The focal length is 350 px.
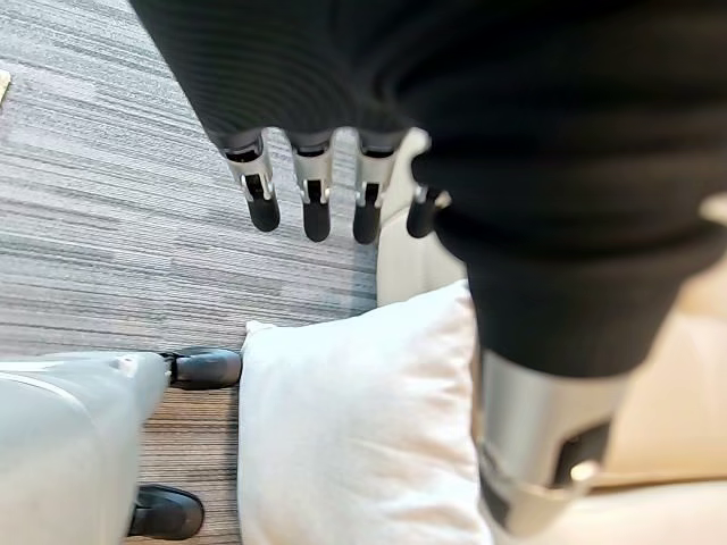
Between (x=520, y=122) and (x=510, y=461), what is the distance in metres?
0.07

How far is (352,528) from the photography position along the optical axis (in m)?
0.37

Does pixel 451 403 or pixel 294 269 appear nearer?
pixel 451 403

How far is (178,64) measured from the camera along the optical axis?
0.07m

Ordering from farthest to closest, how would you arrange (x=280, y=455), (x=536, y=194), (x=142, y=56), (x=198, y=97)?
(x=142, y=56) > (x=280, y=455) > (x=198, y=97) > (x=536, y=194)

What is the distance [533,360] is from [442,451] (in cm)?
32.3

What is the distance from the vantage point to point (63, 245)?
54.4 cm

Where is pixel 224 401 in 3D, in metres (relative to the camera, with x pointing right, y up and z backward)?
(-0.239, -0.176, -0.581)

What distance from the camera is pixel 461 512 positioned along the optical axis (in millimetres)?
335

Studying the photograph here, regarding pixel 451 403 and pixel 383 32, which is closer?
pixel 383 32

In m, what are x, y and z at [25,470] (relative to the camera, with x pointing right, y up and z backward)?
(-0.182, -0.094, -0.185)

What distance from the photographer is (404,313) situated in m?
0.41

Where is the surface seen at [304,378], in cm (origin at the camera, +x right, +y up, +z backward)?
(-8.7, -11.3, -47.0)

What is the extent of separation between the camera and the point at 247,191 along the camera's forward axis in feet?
0.53

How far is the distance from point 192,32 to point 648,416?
0.51 meters

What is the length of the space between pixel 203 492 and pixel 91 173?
0.54 m

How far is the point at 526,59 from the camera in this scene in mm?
45

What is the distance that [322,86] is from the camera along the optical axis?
0.244ft

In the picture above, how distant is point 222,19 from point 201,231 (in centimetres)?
62.7

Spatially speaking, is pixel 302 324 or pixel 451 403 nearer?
pixel 451 403

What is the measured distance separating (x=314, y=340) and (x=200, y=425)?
0.792 ft

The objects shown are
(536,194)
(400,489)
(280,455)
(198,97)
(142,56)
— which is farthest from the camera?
(142,56)

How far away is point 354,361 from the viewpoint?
1.376 feet
